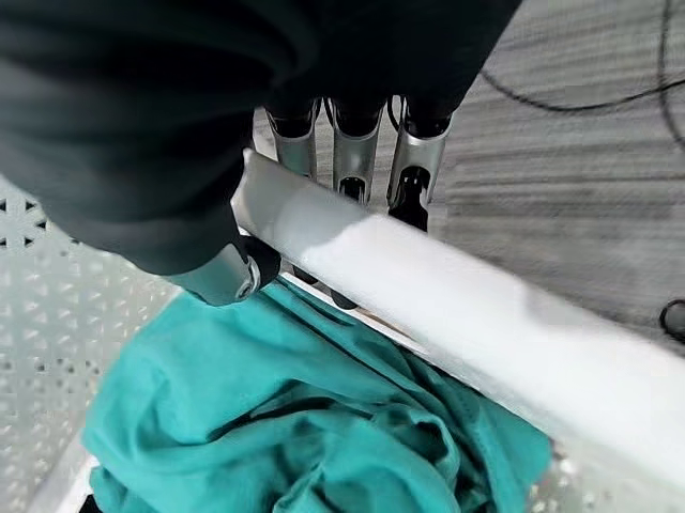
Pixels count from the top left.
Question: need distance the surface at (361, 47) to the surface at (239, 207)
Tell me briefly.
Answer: ~2.6 inches

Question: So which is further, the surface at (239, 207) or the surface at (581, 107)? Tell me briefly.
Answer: The surface at (581, 107).

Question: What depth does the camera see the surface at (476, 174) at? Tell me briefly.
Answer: Roughly 26.0 inches.

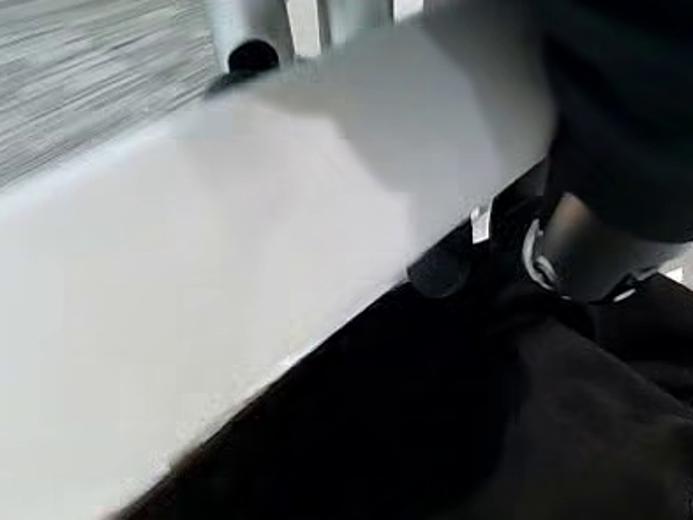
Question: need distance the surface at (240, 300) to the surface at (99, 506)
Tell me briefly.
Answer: ~1.0 inches

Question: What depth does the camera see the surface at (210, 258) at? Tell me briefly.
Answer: Roughly 2.5 inches.

